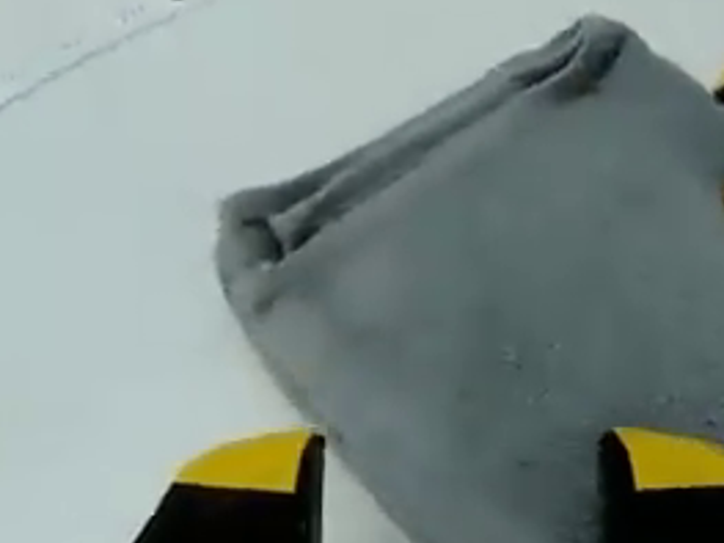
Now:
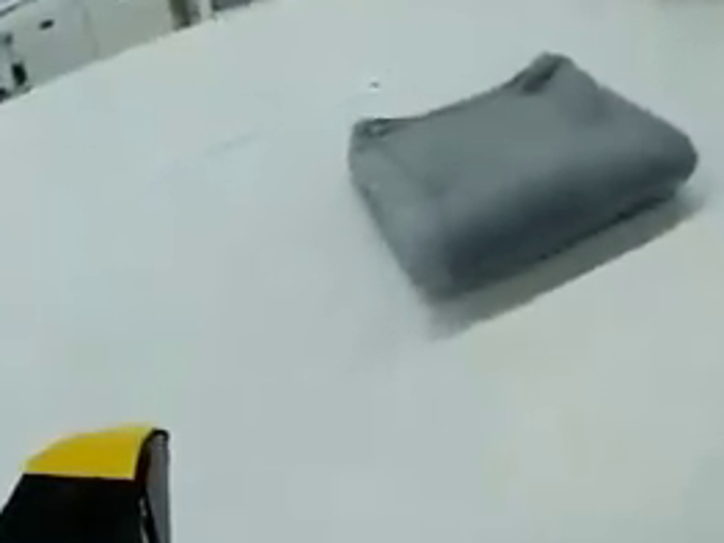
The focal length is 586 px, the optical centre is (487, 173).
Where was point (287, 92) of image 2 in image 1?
[51, 14]
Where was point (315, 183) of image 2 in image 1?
[97, 208]
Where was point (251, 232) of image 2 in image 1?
[11, 335]
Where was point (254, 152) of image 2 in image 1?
[1, 140]
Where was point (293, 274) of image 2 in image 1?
[102, 446]
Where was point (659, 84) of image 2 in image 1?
[614, 1]
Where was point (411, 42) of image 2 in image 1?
out of view
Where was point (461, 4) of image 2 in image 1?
out of view
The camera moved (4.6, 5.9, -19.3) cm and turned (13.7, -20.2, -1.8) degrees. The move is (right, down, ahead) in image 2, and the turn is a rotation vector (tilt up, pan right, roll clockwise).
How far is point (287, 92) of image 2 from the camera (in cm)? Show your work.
Same point in image 1: (51, 14)
Lens distortion: too large to triangulate
Depth by eye ≈ 60.6 cm
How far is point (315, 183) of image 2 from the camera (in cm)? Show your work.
Same point in image 1: (97, 208)
Lens distortion: too large to triangulate
Depth by eye ≈ 43.8 cm
